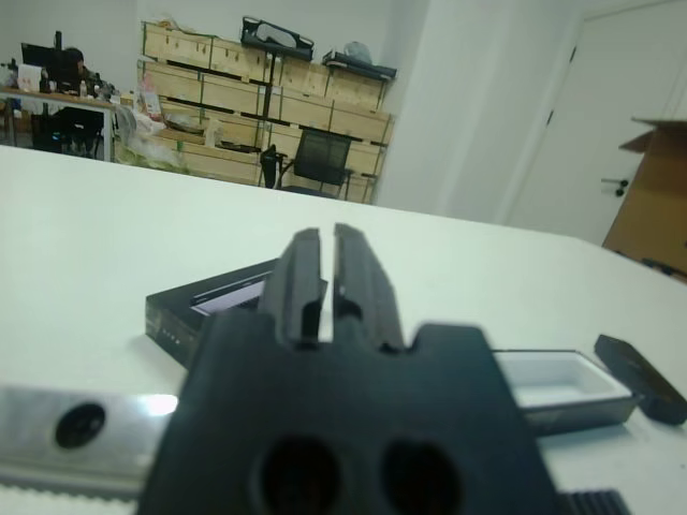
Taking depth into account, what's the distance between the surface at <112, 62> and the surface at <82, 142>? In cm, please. 80 centimeters
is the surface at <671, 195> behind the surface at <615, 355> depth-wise Yes
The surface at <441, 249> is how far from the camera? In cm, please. 49 centimeters
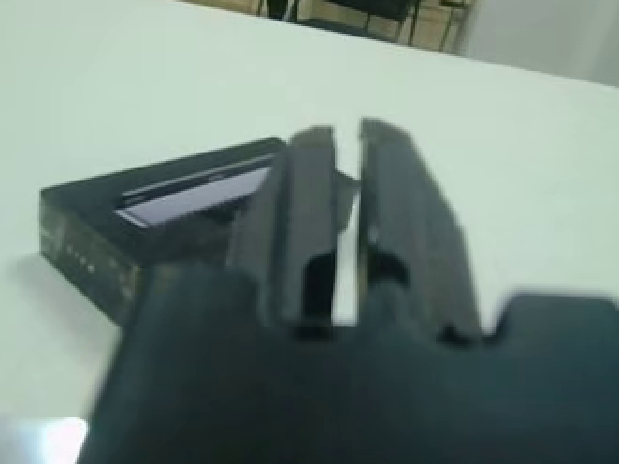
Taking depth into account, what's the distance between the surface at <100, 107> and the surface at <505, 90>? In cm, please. 41 centimeters
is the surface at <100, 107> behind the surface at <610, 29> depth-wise No
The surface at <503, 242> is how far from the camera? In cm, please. 28 centimeters
